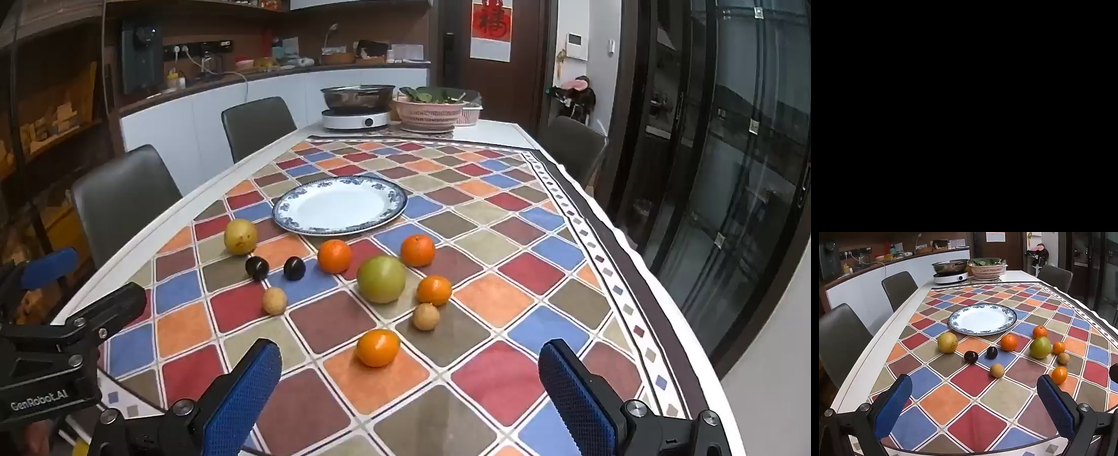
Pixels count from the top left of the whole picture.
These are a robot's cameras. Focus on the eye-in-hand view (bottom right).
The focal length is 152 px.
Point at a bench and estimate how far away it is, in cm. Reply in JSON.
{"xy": [897, 318], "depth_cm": 56.8}
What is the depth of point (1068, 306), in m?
0.560
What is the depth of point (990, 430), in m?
0.192
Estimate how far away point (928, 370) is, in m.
0.310
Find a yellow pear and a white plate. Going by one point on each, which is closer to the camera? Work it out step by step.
Yellow pear: pixel (947, 342), depth ≈ 33.6 cm
White plate: pixel (982, 319), depth ≈ 48.8 cm
Compare the depths: 33.6 < 48.8
Closer: yellow pear
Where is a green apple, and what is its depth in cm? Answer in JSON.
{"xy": [1040, 347], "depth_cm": 29.2}
